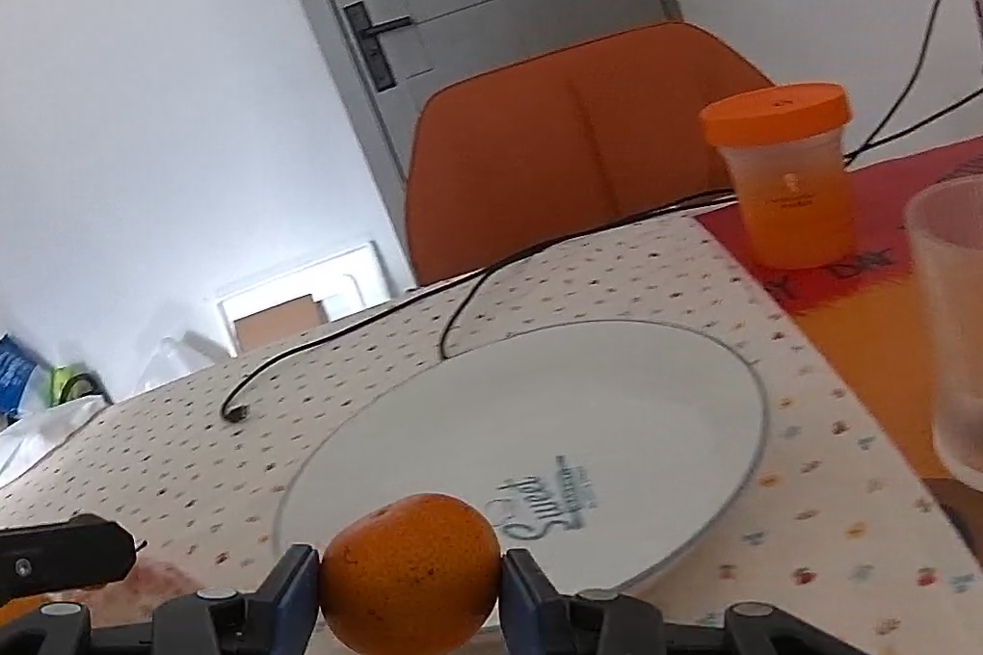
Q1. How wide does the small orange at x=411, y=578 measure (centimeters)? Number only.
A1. 3.5

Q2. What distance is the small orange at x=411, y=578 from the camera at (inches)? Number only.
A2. 4.8

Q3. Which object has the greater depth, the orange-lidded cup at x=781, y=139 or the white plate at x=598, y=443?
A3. orange-lidded cup

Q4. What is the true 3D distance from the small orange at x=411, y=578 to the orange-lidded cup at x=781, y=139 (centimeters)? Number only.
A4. 38.0

